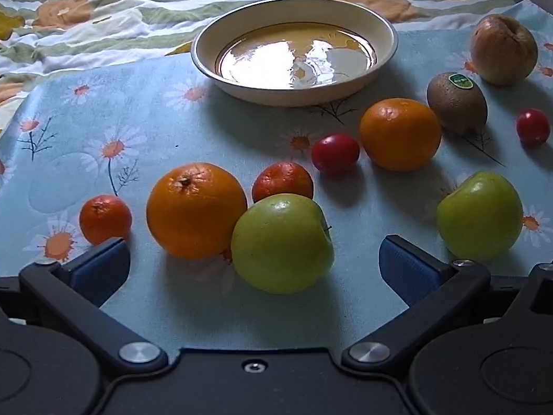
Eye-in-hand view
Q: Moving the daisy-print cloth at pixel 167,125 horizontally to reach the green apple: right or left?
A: right
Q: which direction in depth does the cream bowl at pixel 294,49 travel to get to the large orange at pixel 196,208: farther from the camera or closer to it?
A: closer
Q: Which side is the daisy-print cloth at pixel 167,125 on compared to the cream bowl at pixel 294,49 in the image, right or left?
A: left
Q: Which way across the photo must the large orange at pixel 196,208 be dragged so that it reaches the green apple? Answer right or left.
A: right
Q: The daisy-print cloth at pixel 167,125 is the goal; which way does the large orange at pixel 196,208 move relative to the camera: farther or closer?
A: farther
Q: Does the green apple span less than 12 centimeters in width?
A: Yep.
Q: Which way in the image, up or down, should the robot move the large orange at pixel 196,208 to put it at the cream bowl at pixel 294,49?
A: up
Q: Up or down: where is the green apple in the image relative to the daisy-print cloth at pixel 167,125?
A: down
